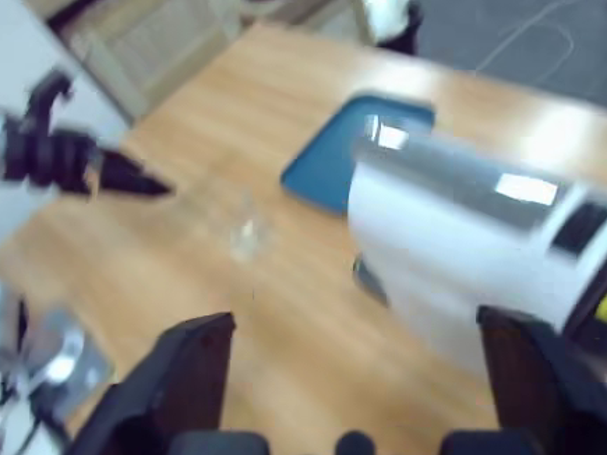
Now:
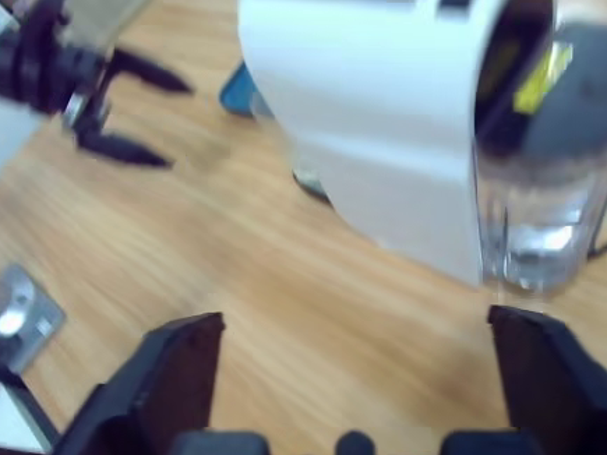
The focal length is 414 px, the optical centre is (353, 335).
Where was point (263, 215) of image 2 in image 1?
[318, 301]
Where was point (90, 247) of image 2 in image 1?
[141, 302]
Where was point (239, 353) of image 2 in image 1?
[289, 438]
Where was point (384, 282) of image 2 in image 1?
[434, 390]
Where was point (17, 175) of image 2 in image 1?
[65, 209]
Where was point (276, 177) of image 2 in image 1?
[333, 266]
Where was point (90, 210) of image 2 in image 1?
[142, 262]
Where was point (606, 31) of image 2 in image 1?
out of view
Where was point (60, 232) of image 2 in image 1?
[111, 280]
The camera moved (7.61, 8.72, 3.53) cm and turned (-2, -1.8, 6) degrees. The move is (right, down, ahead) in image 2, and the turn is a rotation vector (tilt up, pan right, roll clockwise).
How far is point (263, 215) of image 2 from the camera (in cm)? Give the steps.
Same point in image 1: (318, 301)
Lens distortion: small
With the camera's turn undone = (318, 301) rotated by (2, 1.8, -6) degrees = (327, 290)
Parallax in y = 290 - 215 = 75 px
Pixels from centre = 290 - 335 = -45 px
Depth = (focal length × move down - pixels from centre × move ahead) / parallax = (414 × 8.72 - (-45) × 3.53) / 75 = (3610.08 - (-158.85)) / 75 = 3768.93 / 75 = 50.3 cm
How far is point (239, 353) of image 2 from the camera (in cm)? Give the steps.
Same point in image 1: (289, 438)
Lens distortion: small
With the camera's turn undone = (289, 438) rotated by (2, 1.8, -6) degrees = (313, 428)
Parallax in y = 428 - 353 = 75 px
Pixels from centre = 428 - 335 = 93 px
Depth = (focal length × move down - pixels from centre × move ahead) / parallax = (414 × 8.72 - 93 × 3.53) / 75 = (3610.08 - 328.29) / 75 = 3281.79 / 75 = 43.8 cm
